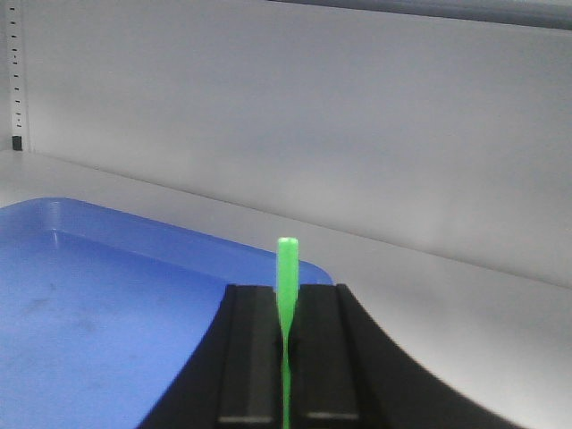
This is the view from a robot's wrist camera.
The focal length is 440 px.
<question>the depth at the surface at (242, 239)? Use m. Just the number.</question>
<answer>0.518</answer>
<question>the depth at the surface at (371, 389)? Use m. Just the number.</question>
<answer>0.077</answer>
<question>the depth at the surface at (332, 111)? Use m. Just the number.</question>
<answer>0.556</answer>
<question>the depth at the surface at (492, 194)? Use m. Just the number.</question>
<answer>0.517</answer>
<question>the depth at the surface at (200, 176)? Use m. Just the number.</question>
<answer>0.647</answer>
<question>the depth at the surface at (534, 346)? Use m. Just the number.</question>
<answer>0.386</answer>
<question>Give me the range from the camera to the surface at (70, 184). Use m. Just the number.</question>
<answer>0.620</answer>
<question>Based on this photo, what's the distance between the surface at (70, 184) and the surface at (200, 176)? Use m. Just the number.</question>
<answer>0.178</answer>
